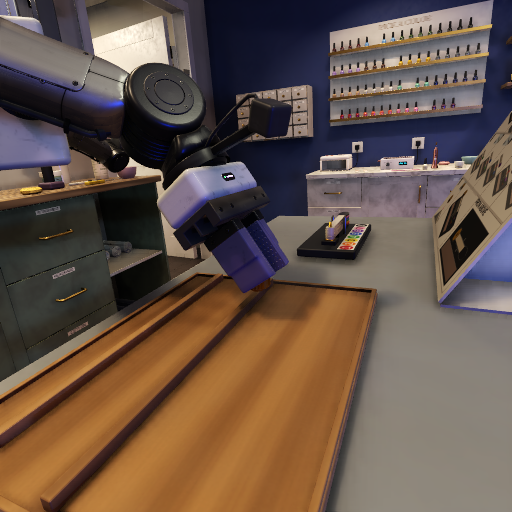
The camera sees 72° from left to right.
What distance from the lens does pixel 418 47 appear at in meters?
2.482

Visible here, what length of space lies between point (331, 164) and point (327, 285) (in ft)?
8.554

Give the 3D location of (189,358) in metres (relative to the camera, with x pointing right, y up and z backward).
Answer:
(-0.052, -0.081, -0.275)

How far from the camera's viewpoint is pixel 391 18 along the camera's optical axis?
2.500m

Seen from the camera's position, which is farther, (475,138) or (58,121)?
(475,138)

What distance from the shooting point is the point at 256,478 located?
0.595 ft

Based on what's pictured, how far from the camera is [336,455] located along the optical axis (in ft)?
0.631

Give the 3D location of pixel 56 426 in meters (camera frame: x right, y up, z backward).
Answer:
(-0.130, -0.111, -0.227)

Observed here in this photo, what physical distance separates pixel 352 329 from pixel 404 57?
9.386 feet

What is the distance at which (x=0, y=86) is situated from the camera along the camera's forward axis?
0.904ft

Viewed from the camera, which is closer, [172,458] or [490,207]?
[172,458]

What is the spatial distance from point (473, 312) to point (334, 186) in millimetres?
2307

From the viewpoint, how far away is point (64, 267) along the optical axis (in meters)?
1.399

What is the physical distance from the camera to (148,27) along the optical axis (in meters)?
2.861

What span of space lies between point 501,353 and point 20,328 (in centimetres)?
143.9

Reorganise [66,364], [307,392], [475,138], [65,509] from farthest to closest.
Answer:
[475,138], [66,364], [307,392], [65,509]

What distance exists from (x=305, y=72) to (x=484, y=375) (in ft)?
9.963

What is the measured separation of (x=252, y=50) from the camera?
2951 mm

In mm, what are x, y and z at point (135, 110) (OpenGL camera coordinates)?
(-101, 122, -292)

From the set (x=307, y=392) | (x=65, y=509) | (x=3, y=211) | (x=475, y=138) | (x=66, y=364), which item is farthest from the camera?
(x=475, y=138)

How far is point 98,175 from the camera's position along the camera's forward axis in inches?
72.50

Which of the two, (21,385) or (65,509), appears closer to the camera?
(65,509)

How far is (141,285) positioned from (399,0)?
2.638m
